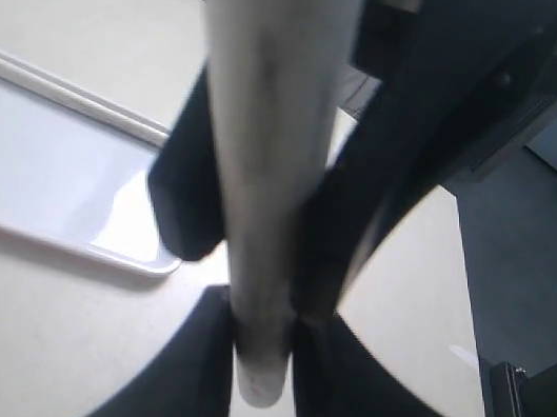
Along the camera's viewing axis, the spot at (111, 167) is 0.465 m out.
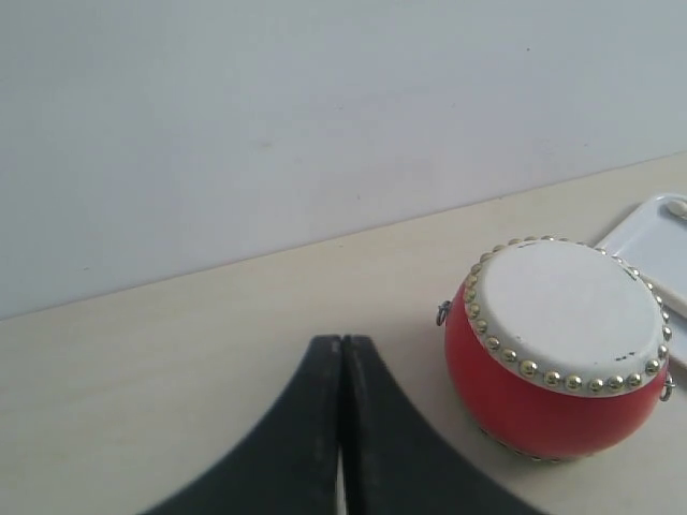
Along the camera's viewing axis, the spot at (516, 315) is 0.331 m out.
